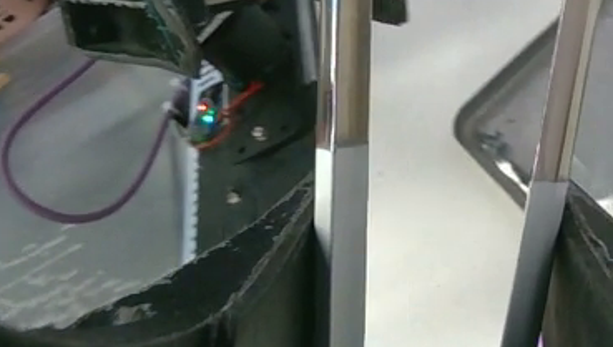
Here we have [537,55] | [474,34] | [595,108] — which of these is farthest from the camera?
[474,34]

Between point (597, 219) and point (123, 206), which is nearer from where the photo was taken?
point (597, 219)

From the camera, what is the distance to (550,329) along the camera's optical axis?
0.12 metres

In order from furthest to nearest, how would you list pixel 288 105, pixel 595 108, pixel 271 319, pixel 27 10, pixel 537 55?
pixel 27 10
pixel 288 105
pixel 537 55
pixel 595 108
pixel 271 319

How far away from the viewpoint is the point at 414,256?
0.45 meters

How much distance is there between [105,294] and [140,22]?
35.3 cm

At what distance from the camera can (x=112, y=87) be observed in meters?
0.75

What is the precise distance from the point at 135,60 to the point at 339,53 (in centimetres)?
20.6

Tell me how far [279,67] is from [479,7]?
17.2 cm

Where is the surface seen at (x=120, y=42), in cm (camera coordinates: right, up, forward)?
(-7.4, 5.4, 30.6)

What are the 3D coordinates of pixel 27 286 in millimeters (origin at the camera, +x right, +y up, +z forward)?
(-226, -91, 665)

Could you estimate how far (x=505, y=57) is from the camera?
473mm

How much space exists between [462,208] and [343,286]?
343 millimetres

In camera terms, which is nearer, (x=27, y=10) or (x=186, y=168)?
(x=186, y=168)

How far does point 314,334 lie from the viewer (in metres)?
0.12

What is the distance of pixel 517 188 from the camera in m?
0.42

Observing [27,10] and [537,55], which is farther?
[27,10]

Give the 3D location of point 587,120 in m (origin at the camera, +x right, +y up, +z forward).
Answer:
(0.168, 0.031, 0.409)

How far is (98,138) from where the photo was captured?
72.1 centimetres

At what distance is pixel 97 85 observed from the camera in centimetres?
77.3

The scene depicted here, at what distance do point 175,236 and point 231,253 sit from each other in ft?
1.61

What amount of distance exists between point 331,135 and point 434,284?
33.9cm

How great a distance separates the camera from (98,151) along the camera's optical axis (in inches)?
27.96
